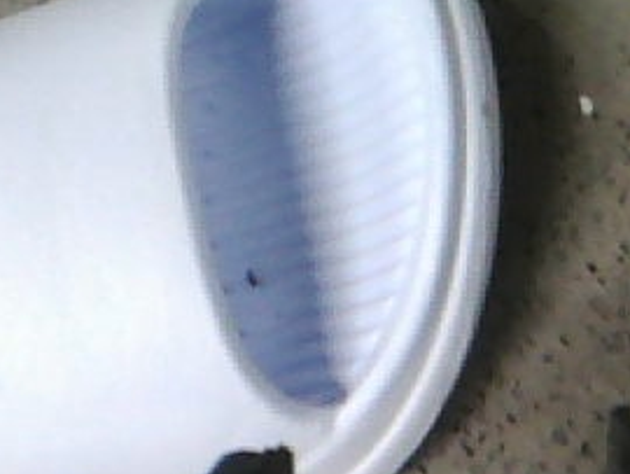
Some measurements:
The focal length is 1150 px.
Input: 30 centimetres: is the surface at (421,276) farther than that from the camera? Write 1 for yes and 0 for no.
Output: 0
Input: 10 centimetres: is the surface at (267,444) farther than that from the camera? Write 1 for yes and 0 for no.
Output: 1
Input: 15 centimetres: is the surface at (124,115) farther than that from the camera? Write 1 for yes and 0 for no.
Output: 1
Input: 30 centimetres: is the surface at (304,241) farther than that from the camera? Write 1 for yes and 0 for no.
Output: 0
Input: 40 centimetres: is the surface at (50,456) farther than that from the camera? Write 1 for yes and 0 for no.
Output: 0
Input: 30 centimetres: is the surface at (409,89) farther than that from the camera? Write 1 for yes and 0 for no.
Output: 0
